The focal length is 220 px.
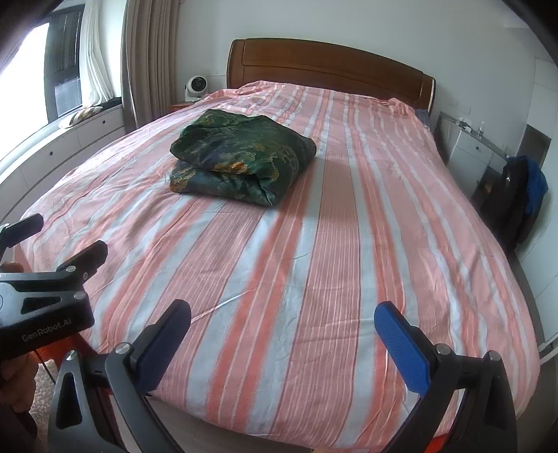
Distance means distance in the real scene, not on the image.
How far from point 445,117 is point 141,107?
9.548ft

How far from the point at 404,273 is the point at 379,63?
1852mm

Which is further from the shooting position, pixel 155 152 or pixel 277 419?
pixel 155 152

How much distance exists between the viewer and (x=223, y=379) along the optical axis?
0.595ft

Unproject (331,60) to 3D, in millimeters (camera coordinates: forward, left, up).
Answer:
(1393, -429, 1388)

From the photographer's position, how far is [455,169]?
4.262 ft

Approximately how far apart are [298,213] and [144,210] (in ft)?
1.014

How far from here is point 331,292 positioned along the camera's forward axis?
287mm

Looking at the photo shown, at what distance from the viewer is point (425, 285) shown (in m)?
0.308

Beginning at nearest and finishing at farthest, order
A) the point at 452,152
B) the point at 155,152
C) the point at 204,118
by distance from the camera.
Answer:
1. the point at 204,118
2. the point at 155,152
3. the point at 452,152

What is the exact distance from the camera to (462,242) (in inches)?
16.57

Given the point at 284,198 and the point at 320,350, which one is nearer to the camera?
the point at 320,350

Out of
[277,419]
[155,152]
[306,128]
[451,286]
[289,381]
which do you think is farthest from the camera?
[306,128]

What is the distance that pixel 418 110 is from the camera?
4.473 feet

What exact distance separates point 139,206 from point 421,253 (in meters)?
0.587

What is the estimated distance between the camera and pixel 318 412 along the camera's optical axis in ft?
0.529

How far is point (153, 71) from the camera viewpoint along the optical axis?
1568 millimetres

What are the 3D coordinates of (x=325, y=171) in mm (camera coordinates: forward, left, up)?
(582, -128, 153)

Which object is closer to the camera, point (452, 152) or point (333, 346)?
point (333, 346)

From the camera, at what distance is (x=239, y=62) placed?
157.2cm

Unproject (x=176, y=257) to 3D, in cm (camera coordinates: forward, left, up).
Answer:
(29.6, 15.1, -4.4)

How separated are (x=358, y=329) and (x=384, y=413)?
0.389 ft

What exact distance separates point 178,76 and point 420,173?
2515 mm
